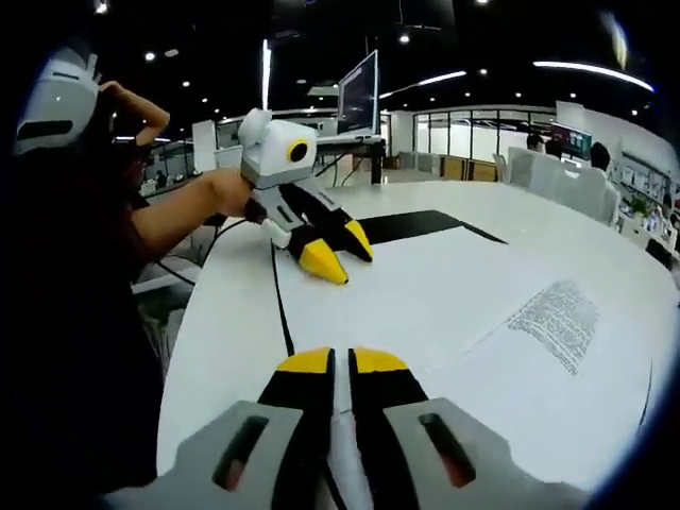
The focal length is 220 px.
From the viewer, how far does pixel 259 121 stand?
0.186m

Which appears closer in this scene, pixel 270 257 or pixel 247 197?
pixel 247 197

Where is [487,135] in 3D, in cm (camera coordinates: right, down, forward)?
(367.0, -291.3, 416.5)

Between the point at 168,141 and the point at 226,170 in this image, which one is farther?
the point at 168,141

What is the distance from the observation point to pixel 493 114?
378.0 cm

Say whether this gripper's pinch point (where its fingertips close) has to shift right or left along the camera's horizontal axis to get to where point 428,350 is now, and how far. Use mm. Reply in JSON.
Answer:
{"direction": "right", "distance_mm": 44}

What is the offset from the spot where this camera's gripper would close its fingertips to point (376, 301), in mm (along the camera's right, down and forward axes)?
(18, -14, 52)

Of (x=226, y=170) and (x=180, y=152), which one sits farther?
(x=180, y=152)

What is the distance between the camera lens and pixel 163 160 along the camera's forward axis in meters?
4.232

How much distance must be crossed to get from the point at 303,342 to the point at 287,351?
0.044 feet

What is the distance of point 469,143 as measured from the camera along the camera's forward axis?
469.7 cm

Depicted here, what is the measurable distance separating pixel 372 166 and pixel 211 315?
683 millimetres

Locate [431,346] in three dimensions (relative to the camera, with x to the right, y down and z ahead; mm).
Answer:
(58, 61, 125)

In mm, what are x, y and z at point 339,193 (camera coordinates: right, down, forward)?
(-5, -155, 592)

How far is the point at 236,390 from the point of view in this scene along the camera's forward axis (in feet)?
0.348

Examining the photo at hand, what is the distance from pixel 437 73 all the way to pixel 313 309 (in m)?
5.188

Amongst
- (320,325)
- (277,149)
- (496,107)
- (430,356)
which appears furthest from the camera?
(496,107)

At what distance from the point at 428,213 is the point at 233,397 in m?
0.418

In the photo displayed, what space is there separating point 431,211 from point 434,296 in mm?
284

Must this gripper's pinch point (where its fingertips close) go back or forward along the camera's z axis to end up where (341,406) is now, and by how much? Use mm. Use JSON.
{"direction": "back", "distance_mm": 33}

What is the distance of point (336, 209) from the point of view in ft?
0.815

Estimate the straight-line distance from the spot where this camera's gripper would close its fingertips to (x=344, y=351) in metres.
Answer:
0.013

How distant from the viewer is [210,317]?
167 millimetres

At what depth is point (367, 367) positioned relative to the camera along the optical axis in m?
0.092

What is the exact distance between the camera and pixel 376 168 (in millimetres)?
718

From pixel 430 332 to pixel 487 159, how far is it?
19.968 feet

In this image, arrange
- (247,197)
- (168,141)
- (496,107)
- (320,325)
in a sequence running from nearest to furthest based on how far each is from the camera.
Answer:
1. (320,325)
2. (247,197)
3. (496,107)
4. (168,141)
